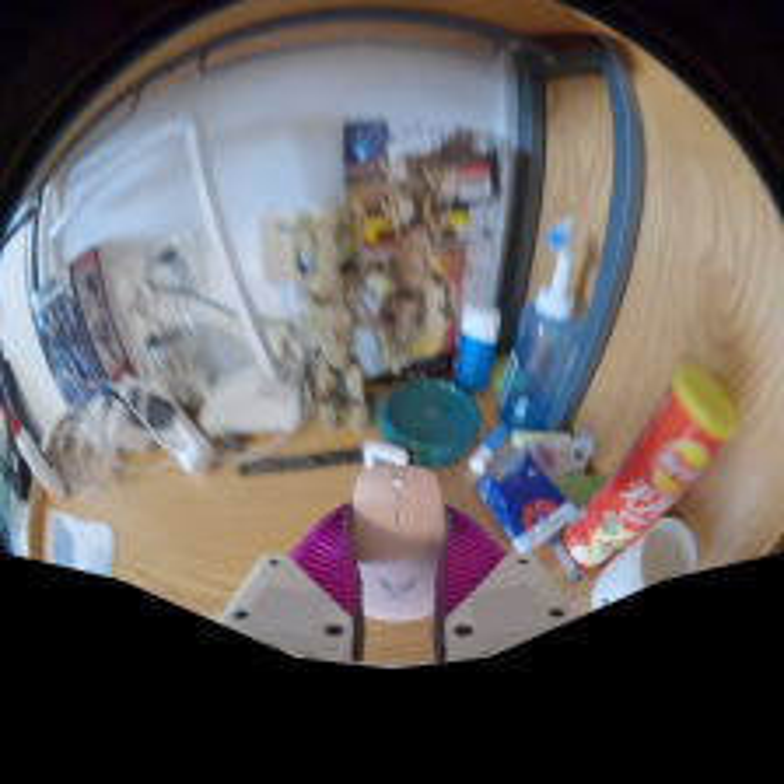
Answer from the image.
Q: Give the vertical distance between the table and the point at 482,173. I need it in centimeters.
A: 30.2 centimetres
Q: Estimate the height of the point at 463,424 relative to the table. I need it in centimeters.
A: 3.1 centimetres
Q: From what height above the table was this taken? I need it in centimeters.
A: 28.8 centimetres
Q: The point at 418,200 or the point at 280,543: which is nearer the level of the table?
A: The point at 280,543
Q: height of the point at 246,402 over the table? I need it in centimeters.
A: 2.2 centimetres
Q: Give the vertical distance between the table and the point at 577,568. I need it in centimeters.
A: 0.0 centimetres
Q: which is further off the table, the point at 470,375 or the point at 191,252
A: The point at 191,252
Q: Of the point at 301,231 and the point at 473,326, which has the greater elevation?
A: The point at 301,231
